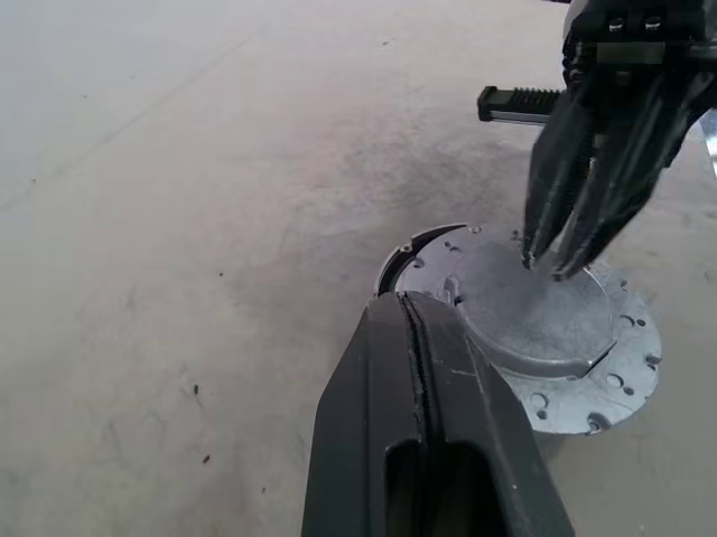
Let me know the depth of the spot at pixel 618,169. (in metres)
Approximately 0.127 metres.
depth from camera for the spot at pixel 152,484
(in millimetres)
Approximately 140 millimetres.
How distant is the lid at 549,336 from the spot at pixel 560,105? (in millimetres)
Approximately 80 millimetres.
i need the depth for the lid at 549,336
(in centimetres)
Approximately 13.6 centimetres.
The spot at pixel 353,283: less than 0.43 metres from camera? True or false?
True.
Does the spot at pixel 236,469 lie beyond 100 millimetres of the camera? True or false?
True.
